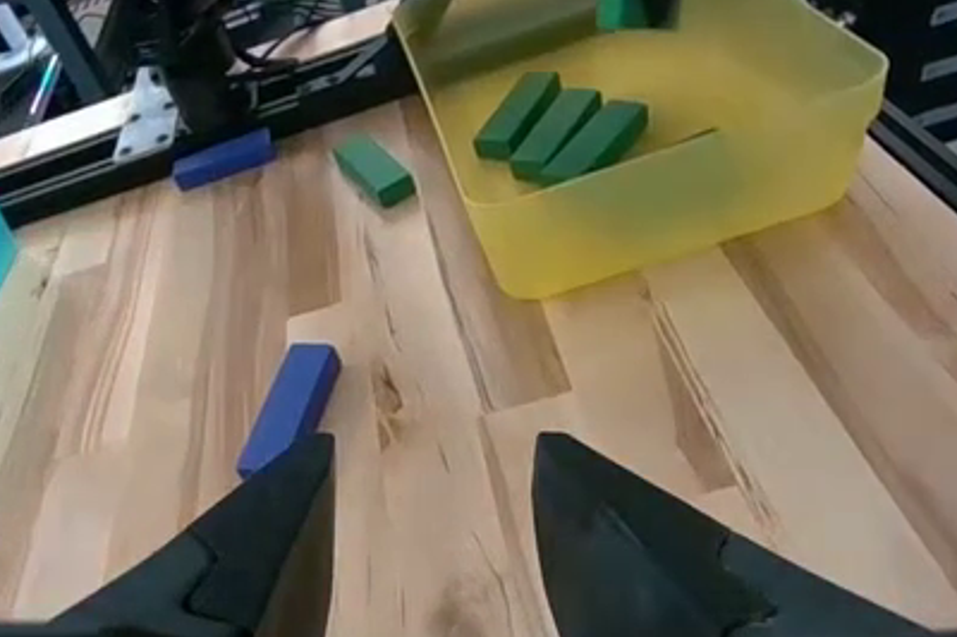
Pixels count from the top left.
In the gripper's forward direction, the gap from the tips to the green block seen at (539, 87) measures 41.6 cm.
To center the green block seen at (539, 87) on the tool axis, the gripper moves 9.4 cm right and 3.7 cm up.
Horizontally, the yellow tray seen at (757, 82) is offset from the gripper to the right.
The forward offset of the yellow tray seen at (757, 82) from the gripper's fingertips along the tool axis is 36.8 cm.
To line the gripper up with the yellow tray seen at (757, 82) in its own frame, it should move 20.9 cm right and 4.2 cm up.
